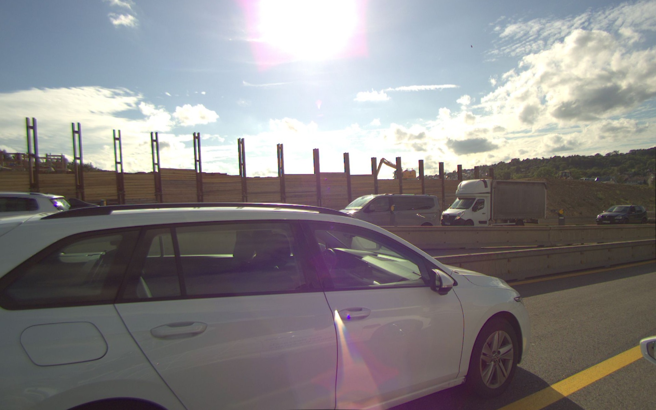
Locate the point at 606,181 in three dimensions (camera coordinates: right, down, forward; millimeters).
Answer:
(46465, -4158, 56623)

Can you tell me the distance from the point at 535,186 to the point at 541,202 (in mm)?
1183

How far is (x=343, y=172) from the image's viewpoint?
95.1 ft

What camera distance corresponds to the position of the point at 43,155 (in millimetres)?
33527

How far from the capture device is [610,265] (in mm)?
8941

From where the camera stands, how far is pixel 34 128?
18249 millimetres

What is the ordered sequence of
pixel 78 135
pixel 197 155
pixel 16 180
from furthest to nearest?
pixel 197 155
pixel 78 135
pixel 16 180

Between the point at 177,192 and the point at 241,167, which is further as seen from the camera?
the point at 241,167

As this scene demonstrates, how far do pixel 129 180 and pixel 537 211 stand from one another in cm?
2656

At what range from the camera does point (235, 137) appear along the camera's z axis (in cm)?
2411

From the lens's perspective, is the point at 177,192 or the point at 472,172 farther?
the point at 472,172

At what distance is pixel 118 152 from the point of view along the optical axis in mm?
20076

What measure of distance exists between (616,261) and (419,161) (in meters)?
24.9

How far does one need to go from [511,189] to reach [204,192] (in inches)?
802

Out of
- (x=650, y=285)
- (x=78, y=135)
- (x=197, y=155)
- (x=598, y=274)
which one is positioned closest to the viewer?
(x=650, y=285)

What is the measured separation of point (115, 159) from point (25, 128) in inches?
165

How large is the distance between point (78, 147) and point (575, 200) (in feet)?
159

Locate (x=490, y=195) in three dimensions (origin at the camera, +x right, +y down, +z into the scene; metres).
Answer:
(10.26, -0.74, 21.62)

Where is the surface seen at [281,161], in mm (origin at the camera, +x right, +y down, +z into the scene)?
(-3782, -3381, 25709)

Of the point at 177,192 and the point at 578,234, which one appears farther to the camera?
the point at 177,192

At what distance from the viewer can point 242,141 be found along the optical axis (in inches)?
957

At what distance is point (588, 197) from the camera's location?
140 ft

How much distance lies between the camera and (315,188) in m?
27.6
